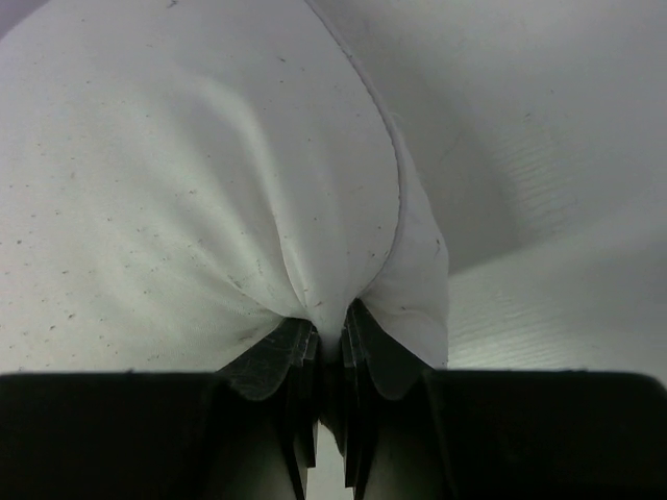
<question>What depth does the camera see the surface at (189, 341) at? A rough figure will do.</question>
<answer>It's about 18 centimeters away.</answer>
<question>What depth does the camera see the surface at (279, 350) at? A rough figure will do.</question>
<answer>It's about 9 centimeters away.</answer>
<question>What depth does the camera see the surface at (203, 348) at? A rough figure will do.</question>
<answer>It's about 17 centimeters away.</answer>
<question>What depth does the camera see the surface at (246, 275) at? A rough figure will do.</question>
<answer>It's about 15 centimeters away.</answer>
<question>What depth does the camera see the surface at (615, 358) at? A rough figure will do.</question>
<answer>It's about 22 centimeters away.</answer>
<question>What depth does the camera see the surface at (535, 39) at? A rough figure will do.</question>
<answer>It's about 23 centimeters away.</answer>
